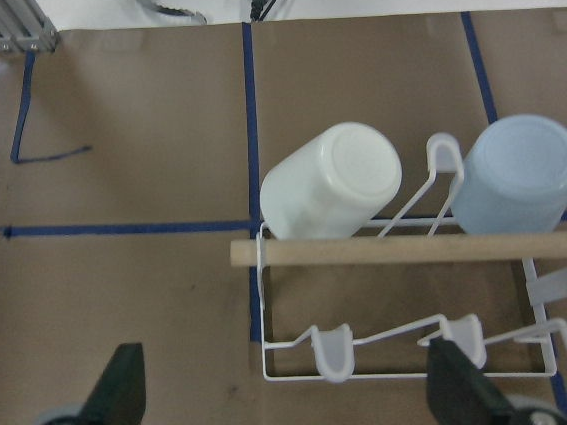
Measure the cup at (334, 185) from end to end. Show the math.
Actual span ≈ 9.7 cm
Edge pixels: (272, 230), (391, 144)
Apparent span = √((391 - 272)² + (230 - 144)²) = 147 px
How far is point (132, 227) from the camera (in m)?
0.435
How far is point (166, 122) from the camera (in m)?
0.474
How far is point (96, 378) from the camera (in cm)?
38.8
